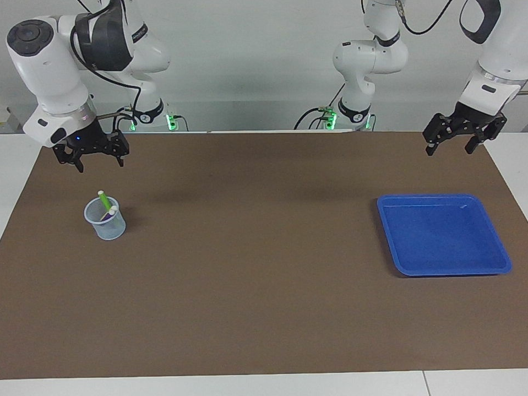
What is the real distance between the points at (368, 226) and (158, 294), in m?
0.636
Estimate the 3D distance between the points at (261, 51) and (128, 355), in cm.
143.4
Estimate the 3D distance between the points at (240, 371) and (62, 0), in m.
1.607
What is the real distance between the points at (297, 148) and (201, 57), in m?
0.810
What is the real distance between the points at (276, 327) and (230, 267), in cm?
20.1
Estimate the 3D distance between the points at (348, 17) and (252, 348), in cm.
146.2
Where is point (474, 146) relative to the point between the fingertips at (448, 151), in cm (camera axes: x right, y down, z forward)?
4.4, -0.7, -2.4
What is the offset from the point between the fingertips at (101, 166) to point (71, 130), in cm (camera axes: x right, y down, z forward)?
2.5, -5.1, -17.8
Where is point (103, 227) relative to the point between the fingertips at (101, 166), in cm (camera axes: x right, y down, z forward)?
-5.4, 15.8, 12.9
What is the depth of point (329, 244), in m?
0.988
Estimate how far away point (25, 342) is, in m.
0.818
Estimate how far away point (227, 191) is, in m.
1.092
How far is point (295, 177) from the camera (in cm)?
113.3
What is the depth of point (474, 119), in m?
0.641
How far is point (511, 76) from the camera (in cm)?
55.5
